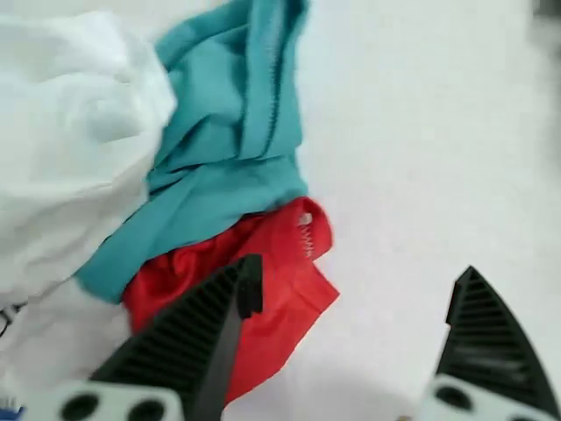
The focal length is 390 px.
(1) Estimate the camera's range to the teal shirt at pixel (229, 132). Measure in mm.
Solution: 210 mm, roughly.
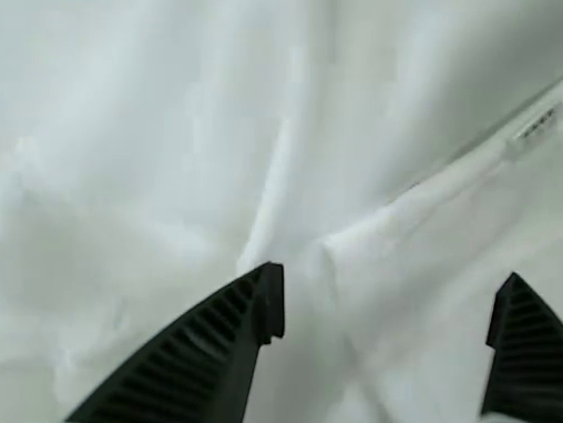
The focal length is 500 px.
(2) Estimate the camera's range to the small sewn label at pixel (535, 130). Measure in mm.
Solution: 141 mm, roughly.
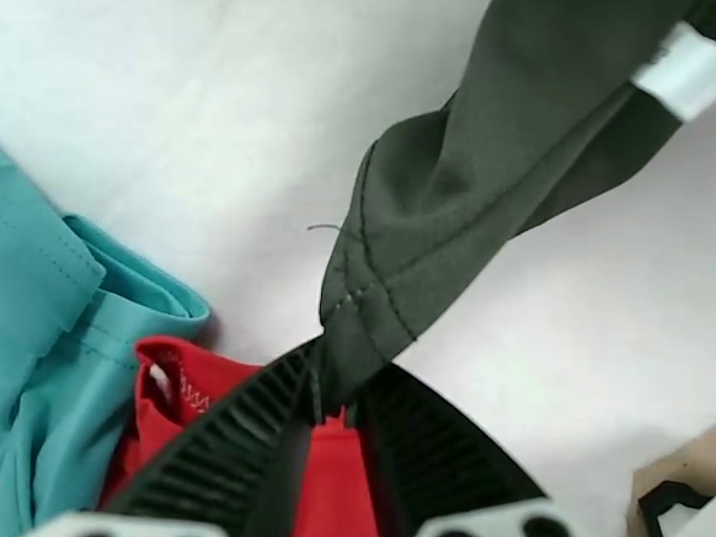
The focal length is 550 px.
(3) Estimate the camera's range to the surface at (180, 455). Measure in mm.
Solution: 91 mm, roughly.
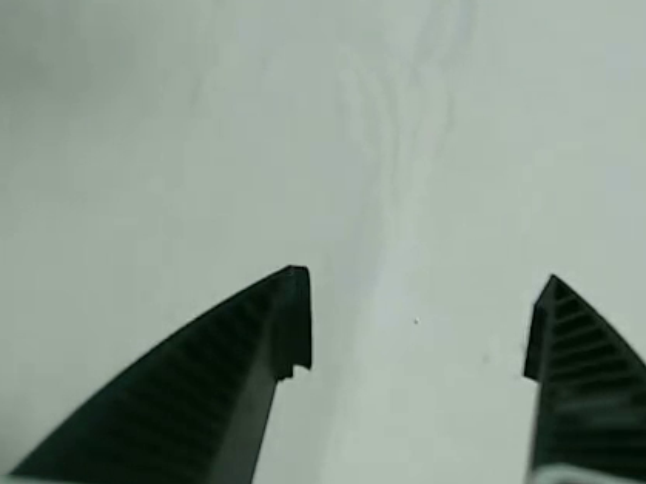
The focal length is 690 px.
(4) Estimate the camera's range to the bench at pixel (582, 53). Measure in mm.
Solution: 271 mm, roughly.
